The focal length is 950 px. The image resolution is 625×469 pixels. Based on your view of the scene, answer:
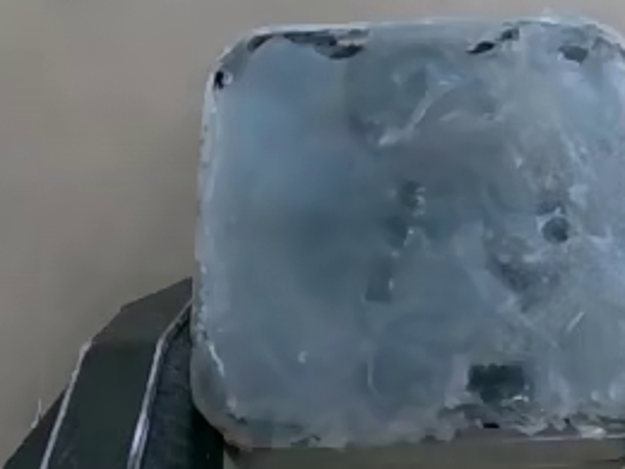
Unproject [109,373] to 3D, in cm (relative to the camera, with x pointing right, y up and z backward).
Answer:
(-1.6, -1.1, -7.7)

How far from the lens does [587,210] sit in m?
0.082

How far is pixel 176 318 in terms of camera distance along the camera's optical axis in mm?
86

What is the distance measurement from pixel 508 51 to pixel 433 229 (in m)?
0.019

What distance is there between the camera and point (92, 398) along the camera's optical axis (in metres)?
0.074

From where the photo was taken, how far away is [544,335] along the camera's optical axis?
3.07 inches

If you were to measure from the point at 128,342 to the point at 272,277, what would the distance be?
0.013 meters

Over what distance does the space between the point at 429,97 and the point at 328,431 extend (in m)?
0.032

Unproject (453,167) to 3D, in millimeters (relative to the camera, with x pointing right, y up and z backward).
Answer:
(13, 6, -85)

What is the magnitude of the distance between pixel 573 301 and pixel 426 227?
0.014m

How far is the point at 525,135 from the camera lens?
8.5cm

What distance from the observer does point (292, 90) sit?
0.288 ft

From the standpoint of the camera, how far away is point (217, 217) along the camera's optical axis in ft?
0.273

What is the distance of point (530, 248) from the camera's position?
8.1 centimetres

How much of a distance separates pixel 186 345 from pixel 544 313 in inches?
1.22

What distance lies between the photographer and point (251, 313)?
0.261 feet

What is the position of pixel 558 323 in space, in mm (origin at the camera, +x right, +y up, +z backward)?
(20, -7, -78)
